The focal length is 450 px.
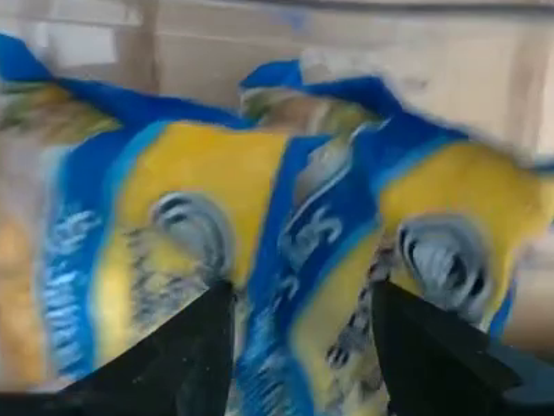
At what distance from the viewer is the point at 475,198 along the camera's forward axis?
8.9 centimetres

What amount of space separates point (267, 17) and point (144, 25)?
0.04 metres

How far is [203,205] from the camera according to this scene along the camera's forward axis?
107 millimetres

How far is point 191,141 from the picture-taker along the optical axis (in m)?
0.11

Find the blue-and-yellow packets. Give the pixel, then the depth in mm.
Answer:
(241, 246), 106 mm

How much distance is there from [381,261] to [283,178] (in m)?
0.03

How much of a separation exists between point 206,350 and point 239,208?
0.04m

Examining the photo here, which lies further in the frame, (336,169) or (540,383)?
(336,169)

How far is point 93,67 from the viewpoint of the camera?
0.16 metres

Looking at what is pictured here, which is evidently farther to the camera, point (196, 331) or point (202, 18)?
point (202, 18)

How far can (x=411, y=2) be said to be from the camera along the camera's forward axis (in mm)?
159

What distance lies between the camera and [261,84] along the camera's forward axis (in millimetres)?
150

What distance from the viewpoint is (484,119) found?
17.6cm

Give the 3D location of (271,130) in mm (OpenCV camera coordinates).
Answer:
(-1, -18, 106)

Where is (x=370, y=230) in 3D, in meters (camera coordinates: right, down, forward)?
(0.020, 0.005, 0.098)

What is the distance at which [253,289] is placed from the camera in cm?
10.5

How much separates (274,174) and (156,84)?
0.08 meters

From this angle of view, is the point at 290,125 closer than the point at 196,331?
No
